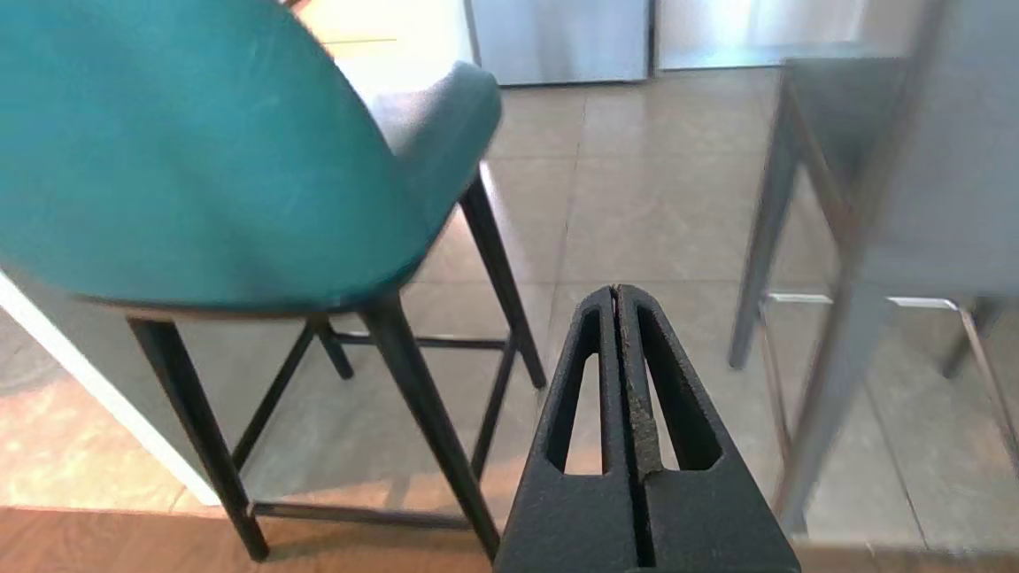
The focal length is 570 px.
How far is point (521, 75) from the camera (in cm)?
207.7
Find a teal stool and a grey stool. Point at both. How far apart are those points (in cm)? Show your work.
Teal stool: pixel (176, 150), depth: about 33.8 cm
Grey stool: pixel (999, 150), depth: about 35.8 cm
Gap in the image plane: about 50.8 cm
Depth gap = 35.8 - 33.8 = 2.0 cm
Distance = sqrt(gap in the image plane^2 + depth gap^2) = sqrt(50.8^2 + 2.0^2) = 50.8 cm
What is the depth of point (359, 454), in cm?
100.2
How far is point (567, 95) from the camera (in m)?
2.030
